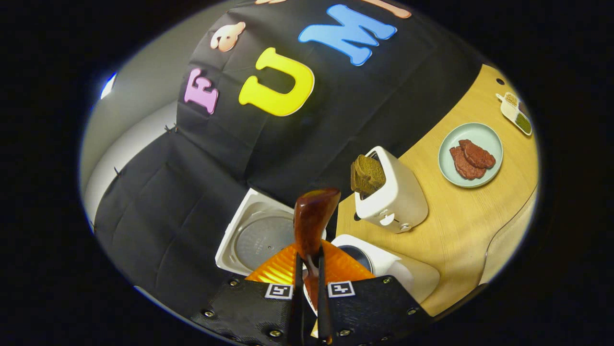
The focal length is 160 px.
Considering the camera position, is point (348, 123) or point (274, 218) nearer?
point (274, 218)

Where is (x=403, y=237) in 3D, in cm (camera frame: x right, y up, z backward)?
(25.9, -19.1, -32.6)

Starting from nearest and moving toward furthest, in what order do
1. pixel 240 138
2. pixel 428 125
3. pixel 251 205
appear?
pixel 251 205 < pixel 428 125 < pixel 240 138

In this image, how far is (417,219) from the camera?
283mm

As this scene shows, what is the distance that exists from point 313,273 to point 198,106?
3.319 feet

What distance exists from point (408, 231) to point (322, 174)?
0.508 metres

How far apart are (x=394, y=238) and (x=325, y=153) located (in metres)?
0.491

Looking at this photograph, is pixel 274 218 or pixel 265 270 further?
pixel 274 218

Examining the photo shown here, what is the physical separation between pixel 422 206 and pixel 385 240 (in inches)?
6.63

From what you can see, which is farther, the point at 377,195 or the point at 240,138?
the point at 240,138

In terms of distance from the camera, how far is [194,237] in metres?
0.788

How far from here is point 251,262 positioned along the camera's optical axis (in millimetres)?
277

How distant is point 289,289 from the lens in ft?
0.198

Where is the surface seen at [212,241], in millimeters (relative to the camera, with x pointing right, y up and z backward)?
(-679, -527, -828)

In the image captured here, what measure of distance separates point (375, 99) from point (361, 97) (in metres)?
0.056

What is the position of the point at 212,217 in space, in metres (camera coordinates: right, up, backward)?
(-0.665, -0.330, -0.877)

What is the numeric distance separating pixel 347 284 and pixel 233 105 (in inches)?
32.15

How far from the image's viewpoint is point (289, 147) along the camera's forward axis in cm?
70.0

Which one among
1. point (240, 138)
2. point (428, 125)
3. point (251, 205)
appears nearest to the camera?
point (251, 205)

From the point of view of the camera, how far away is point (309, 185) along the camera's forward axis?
80.8cm

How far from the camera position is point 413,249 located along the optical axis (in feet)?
0.890

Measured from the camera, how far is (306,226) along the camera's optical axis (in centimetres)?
9.1

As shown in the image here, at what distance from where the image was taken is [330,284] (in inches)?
2.56
